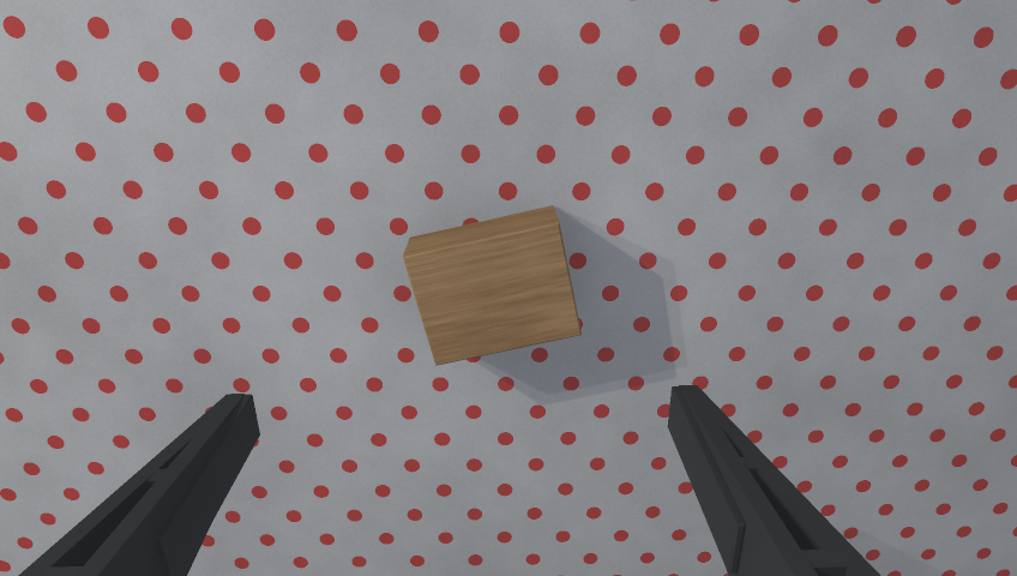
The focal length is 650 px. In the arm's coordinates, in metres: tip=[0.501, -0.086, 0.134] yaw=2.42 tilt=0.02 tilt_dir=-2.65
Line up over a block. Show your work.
Block: pixel (493, 286)
Going straight down, the gripper lands at: (471, 294)
Gap right in the image ≈ 0.007 m
Gap up in the image ≈ 0.002 m
Image right, in the arm's axes = (cos(yaw), sin(yaw)) = (cos(2.42), sin(2.42)) = (-0.751, 0.661)
Image up, in the arm's axes = (-sin(yaw), cos(yaw)) = (-0.661, -0.751)
Move = gap right × image right + gap up × image up = 0.007 × (-0.751, 0.661) + 0.002 × (-0.661, -0.751) = (-0.007, 0.003) m
Goal = tip + move = (0.501, -0.086) + (-0.007, 0.003) = (0.494, -0.083) m
Distance to move = √((-0.007)² + 0.003²) = 0.008 m
Lined up before the move (within 0.02 m)? 0.008 < 0.02, so yes
